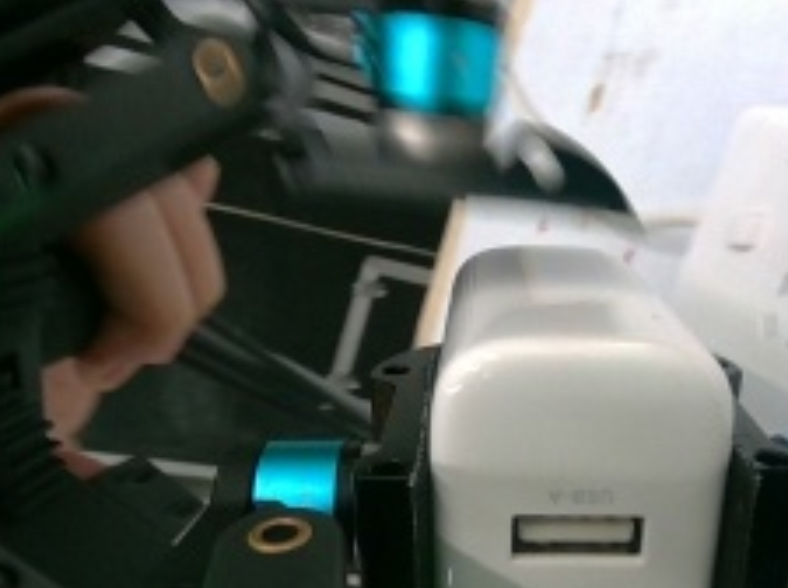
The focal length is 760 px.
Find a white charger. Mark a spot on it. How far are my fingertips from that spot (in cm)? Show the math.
Where the fingertips would meet: at (528, 407), depth: about 11.2 cm
White charger: at (579, 425), depth: about 7.9 cm
Ahead = object depth - fingertip depth = 7.9 - 11.2 = -3.3 cm
Right of the fingertips: about 0.3 cm
Down from the fingertips: about 0.0 cm
Total distance = sqrt(ahead^2 + right^2 + down^2) = sqrt((-3.3)^2 + 0.3^2 + 0.0^2) = 3.3 cm
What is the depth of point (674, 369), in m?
0.08
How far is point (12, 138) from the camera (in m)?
0.10
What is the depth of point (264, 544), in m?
0.07
